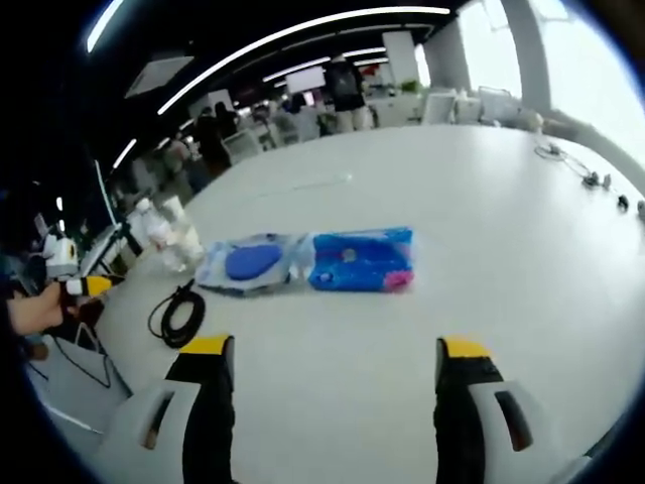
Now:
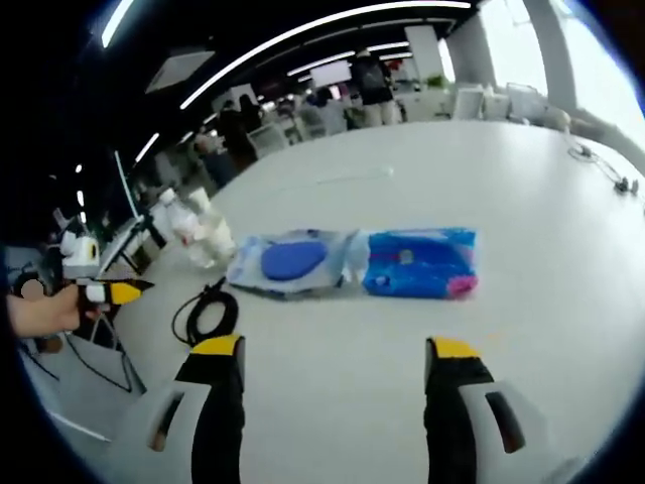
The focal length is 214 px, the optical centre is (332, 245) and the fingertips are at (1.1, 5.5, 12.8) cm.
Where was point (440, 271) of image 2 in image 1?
[380, 267]
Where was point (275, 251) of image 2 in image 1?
[238, 254]
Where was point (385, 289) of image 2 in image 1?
[328, 285]
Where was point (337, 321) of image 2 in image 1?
[286, 313]
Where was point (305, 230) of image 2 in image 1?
[265, 234]
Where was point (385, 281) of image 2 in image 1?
[329, 278]
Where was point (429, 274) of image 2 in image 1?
[370, 270]
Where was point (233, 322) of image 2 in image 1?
[200, 319]
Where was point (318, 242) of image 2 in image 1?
[275, 245]
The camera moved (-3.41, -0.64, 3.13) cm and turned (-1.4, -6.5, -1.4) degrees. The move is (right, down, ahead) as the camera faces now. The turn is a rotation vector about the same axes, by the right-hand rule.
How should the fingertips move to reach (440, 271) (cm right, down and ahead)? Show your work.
In image 1: (380, 267)
Lens distortion: too large to triangulate
Depth ≈ 21.3 cm
Right of the camera ≈ 11.9 cm
Down from the camera ≈ 2.8 cm
Offset = (right, down, depth) − fingertips = (11.9, 2.8, 21.3) − (1.1, 5.5, 12.8) = (10.8, -2.7, 8.5) cm
Would closing now pinch that exact spot? no
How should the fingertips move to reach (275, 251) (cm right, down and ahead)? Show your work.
In image 1: (238, 254)
Lens distortion: small
Corrected for the turn = (238, 254) rotated by (1.4, 6.5, 1.4) degrees = (266, 247)
Shift in x = 266 − 275 = -9 px, too small to triangulate
Depth ≈ 33.1 cm
Right of the camera ≈ -9.0 cm
Down from the camera ≈ 0.9 cm
Offset = (right, down, depth) − fingertips = (-9.0, 0.9, 33.1) − (1.1, 5.5, 12.8) = (-10.1, -4.6, 20.3) cm
Would closing now pinch that exact spot? no
